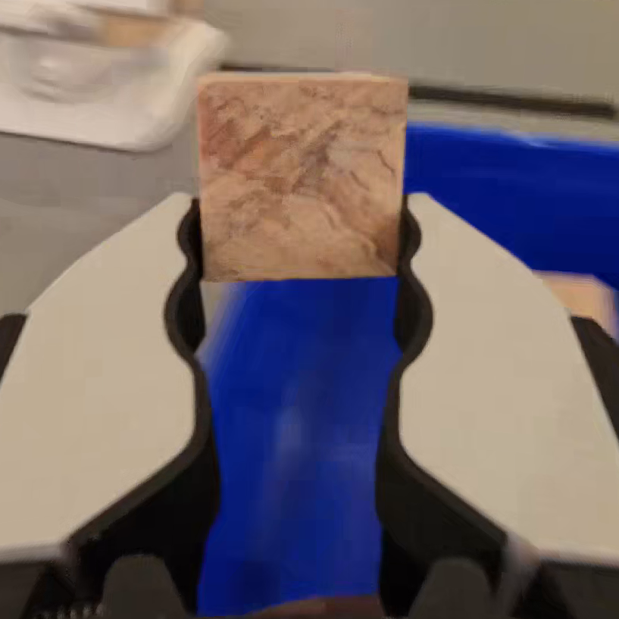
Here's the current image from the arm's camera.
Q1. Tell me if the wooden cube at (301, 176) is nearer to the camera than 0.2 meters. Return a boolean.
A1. true

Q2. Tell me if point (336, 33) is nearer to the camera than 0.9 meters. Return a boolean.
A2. true

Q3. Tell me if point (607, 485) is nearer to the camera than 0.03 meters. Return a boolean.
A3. false

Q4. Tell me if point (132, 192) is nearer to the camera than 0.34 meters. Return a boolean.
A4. false

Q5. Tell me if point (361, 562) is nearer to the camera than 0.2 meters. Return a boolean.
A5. false

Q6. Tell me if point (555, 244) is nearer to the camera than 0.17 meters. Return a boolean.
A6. false

